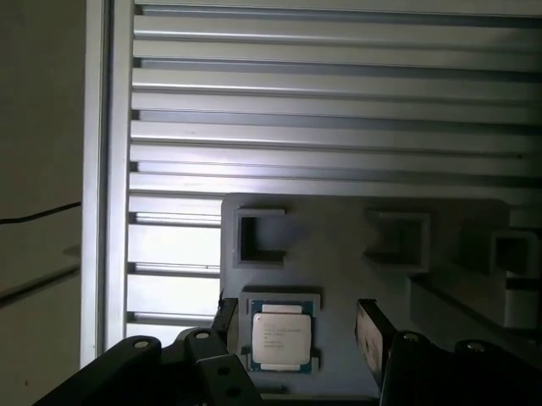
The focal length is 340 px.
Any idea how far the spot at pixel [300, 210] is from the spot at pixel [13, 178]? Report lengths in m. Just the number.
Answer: 1.20
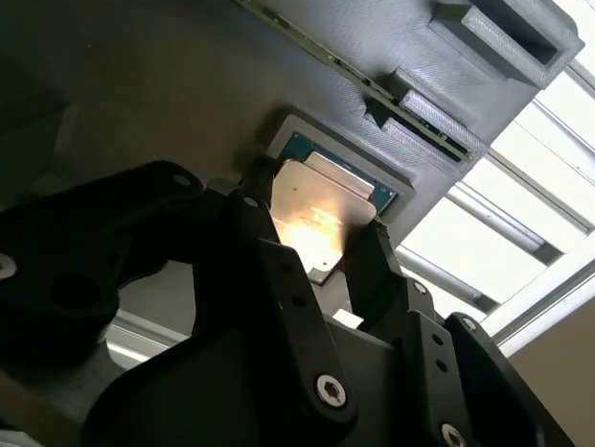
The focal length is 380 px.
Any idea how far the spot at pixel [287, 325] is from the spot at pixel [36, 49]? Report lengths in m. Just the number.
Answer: 0.13
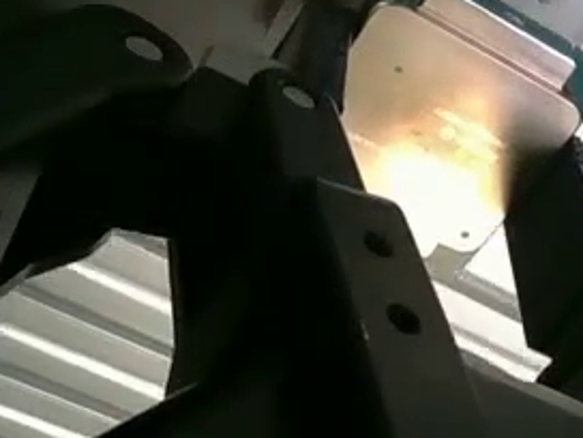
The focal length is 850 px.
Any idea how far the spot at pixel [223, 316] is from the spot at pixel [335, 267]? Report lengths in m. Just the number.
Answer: 0.02
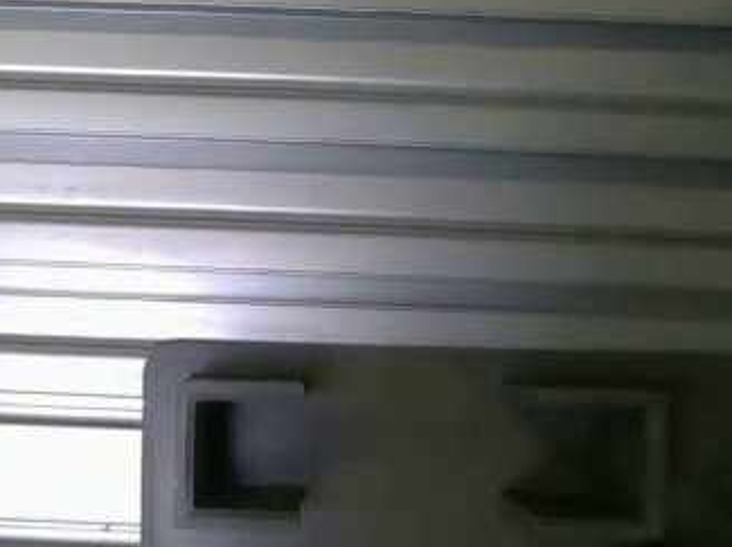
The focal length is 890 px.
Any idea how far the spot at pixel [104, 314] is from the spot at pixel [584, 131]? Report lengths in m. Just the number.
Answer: 0.16
